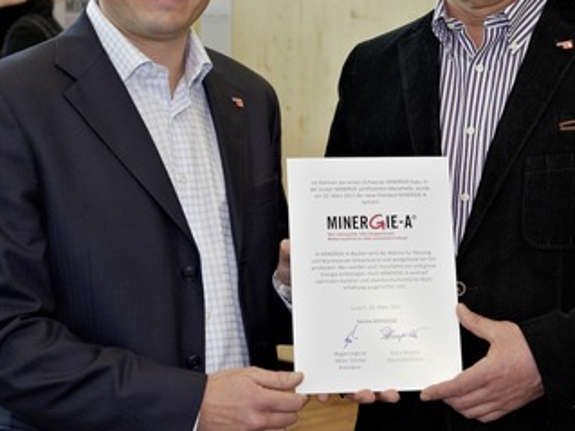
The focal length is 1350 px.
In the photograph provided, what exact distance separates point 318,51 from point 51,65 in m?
4.09

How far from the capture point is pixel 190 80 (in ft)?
7.12

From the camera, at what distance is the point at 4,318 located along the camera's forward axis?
1.93 meters

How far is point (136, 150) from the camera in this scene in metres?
2.02

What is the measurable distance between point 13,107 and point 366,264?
586 millimetres

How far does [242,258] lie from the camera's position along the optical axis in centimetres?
213

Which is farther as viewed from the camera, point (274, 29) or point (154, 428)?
point (274, 29)

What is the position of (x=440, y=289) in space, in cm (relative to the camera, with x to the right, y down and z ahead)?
(24, 11, 208)

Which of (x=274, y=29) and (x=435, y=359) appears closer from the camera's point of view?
(x=435, y=359)

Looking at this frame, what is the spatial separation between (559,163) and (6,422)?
947 mm

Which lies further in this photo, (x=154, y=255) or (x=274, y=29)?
(x=274, y=29)

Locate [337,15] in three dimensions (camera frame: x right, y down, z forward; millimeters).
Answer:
(226, -895, 6001)

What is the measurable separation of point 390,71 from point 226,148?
1.22 feet

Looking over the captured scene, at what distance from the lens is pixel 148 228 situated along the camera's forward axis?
201 centimetres

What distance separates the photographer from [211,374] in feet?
6.61

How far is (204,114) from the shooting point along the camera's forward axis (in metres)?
2.21

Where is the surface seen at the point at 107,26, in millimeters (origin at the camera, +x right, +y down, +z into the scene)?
(-285, -299, 2122)

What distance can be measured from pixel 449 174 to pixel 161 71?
49 cm

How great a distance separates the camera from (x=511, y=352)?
204cm

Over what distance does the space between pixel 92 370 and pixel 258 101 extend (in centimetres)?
62

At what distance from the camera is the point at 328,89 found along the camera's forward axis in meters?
6.06
